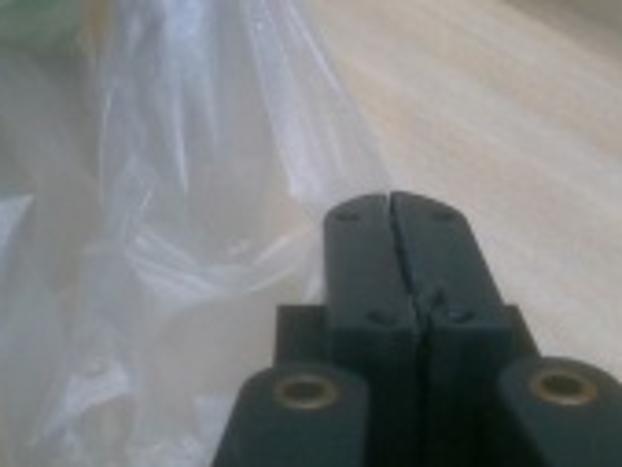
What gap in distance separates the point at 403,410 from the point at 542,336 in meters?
0.075

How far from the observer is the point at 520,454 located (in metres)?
0.068

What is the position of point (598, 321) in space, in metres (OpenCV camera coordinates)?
(0.053, 0.016, 0.149)

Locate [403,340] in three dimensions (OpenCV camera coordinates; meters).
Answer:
(0.009, 0.011, 0.081)

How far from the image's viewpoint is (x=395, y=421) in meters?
0.081

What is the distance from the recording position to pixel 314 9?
0.170m

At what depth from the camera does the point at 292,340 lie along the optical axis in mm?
87

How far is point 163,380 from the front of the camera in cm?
14.1

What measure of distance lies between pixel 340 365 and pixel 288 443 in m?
0.016

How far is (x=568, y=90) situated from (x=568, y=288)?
0.041 metres

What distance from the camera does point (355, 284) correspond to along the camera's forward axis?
0.288ft

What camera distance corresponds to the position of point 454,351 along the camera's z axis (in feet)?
0.262

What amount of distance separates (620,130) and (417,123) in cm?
4.0

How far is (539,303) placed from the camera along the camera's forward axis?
0.150m

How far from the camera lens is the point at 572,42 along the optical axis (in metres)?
0.165

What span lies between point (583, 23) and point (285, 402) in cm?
12.6

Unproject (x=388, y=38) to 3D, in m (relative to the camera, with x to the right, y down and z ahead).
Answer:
(0.016, -0.041, 0.167)
